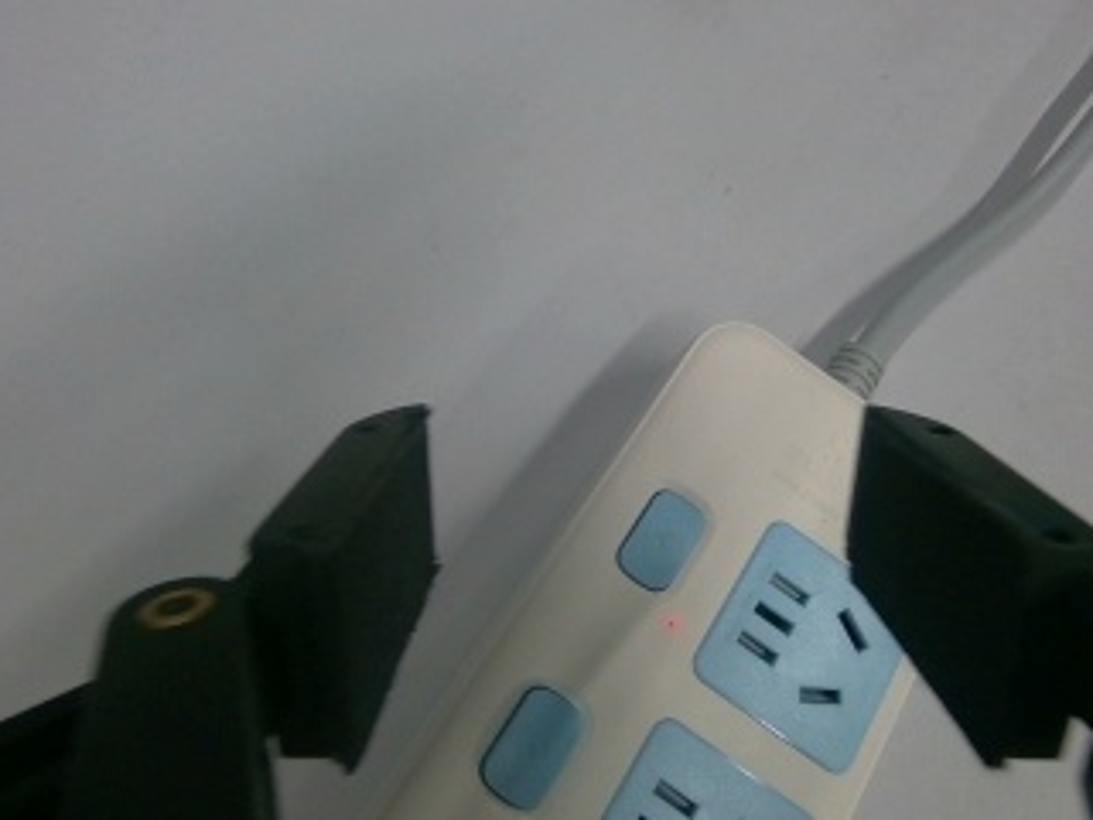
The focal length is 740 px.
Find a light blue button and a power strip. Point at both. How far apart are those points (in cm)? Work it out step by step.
Light blue button: at (664, 538), depth ≈ 14.0 cm
Power strip: at (691, 678), depth ≈ 13.3 cm
Gap in the image plane ≈ 2.5 cm
Depth gap = 14.0 - 13.3 = 0.7 cm
Total distance = √(gap in the image plane² + depth gap²) = √(2.5² + 0.7²) = 2.6 cm
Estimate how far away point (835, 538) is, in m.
0.146
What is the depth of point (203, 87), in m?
0.179
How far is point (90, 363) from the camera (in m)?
0.157
